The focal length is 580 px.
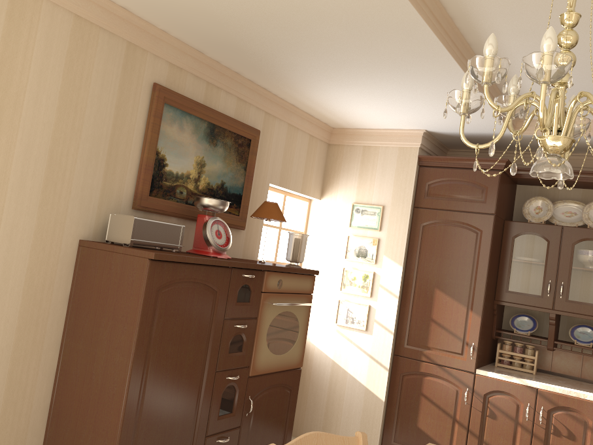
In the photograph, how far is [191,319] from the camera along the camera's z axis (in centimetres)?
284

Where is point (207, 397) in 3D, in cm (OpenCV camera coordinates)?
(-46, 90, 299)

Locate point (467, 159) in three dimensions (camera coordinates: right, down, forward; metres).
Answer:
(1.24, -0.46, 4.19)

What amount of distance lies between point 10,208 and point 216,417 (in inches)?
58.0

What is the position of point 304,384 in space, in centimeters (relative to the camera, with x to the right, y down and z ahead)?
(7, 129, 464)

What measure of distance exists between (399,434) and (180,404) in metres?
2.04

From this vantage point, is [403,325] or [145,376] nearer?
[145,376]

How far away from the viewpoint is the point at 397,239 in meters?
4.39

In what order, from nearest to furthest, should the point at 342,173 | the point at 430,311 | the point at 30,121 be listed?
the point at 30,121
the point at 430,311
the point at 342,173

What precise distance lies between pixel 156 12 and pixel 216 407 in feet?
6.67

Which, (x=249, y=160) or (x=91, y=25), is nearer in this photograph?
(x=91, y=25)

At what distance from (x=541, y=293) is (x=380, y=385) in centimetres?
134

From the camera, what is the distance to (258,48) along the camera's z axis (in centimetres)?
312

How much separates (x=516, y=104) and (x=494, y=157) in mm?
3510

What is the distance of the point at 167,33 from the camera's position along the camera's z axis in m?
3.09

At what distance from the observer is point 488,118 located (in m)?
3.79

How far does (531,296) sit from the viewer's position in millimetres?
4168

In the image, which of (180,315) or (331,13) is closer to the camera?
(331,13)

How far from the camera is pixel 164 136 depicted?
125 inches

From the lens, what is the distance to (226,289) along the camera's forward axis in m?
3.04

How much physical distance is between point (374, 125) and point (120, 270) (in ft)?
8.17

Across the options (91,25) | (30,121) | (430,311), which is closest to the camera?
(30,121)

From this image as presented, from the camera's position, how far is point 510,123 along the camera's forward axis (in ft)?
5.25
